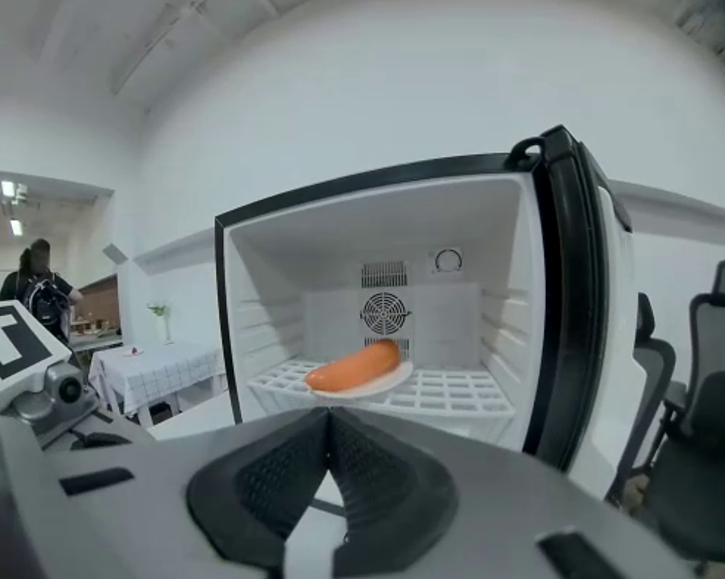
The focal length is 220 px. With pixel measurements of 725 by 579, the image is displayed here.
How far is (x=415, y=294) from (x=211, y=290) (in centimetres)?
127.0

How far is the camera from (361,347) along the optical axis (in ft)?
1.463

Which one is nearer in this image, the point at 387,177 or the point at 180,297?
the point at 387,177

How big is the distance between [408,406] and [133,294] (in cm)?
260.9

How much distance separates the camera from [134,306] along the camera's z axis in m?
1.490

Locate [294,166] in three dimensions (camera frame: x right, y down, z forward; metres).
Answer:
(-0.278, -0.540, 0.873)

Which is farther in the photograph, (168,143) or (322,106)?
(168,143)

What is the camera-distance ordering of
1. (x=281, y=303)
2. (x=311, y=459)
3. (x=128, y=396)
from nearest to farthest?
(x=311, y=459)
(x=281, y=303)
(x=128, y=396)

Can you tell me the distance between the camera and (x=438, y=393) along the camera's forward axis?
0.854 feet

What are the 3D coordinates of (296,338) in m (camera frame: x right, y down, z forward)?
(-0.135, 0.102, 0.434)

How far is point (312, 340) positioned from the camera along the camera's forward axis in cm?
47.1

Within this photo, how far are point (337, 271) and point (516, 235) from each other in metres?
0.323

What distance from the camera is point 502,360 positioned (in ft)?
0.855

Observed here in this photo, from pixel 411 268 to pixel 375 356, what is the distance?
18.7 cm

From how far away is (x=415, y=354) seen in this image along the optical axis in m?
0.416

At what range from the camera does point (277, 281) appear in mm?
384

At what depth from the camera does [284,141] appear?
89.0 centimetres

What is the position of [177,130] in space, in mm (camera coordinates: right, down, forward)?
(-1423, -1344, 1208)

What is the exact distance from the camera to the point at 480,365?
1.178 ft

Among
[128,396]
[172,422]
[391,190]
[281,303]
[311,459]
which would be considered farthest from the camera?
[128,396]

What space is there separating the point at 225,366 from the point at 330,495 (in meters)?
0.257

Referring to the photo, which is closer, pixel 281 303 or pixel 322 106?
pixel 281 303

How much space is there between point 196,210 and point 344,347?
131.8 cm
